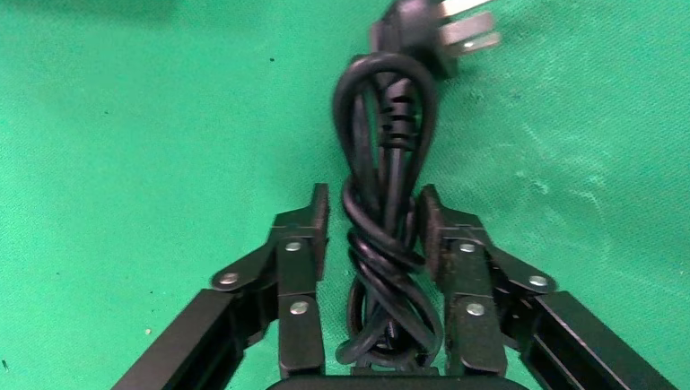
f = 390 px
Looking at this photo, what's the depth of the spot at [623, 266] (millimetres)? No need to be exact.
138 millimeters
How long would a straight line from the spot at [623, 266] to the silver-pronged plug at [447, 23] be (millimetres)? No need to be exact.
106 millimeters
Calculate the distance from the spot at [41, 55] to the spot at [472, 204]. Give it in millimetres. No need to be exact.
208 millimeters
Work out how far the silver-pronged plug at [447, 23] is from the camera's viewpoint. Give it in millimetres. No need to be exact.
120 millimeters
Distance of the spot at [520, 165] from the lens (millimetres)? No need to be exact.
142 millimeters
What's the extra depth of the spot at [41, 55] beyond the spot at [397, 249] (millimetres)? No need to be exact.
48 millimeters
Please report the distance between the lens and the spot at [472, 204]. Give it in millimetres. No need to be exact.
148 millimeters
